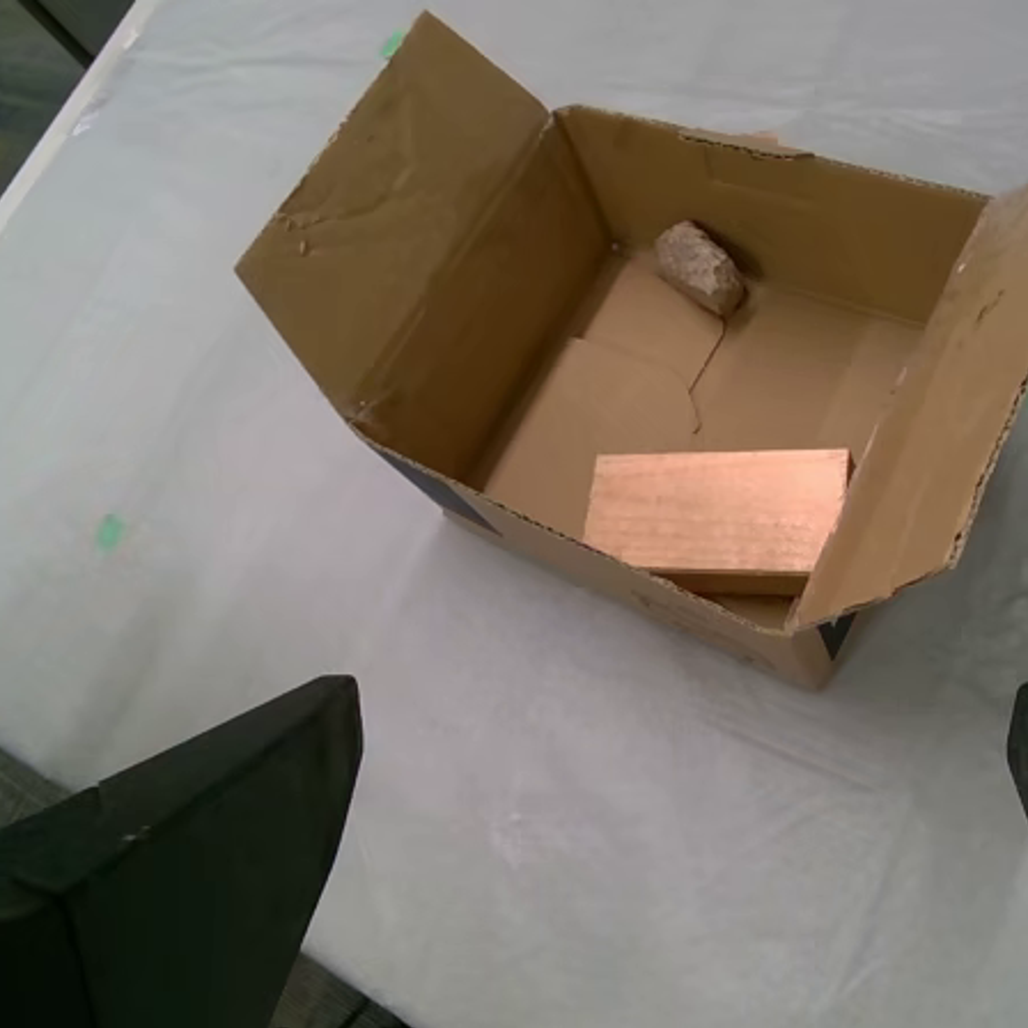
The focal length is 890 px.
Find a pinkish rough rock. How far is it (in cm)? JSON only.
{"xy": [694, 262], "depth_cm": 48.3}
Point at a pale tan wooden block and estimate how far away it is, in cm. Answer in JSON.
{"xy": [719, 522], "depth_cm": 41.5}
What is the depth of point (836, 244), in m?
0.44
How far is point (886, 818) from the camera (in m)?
0.39
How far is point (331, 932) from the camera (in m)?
0.45
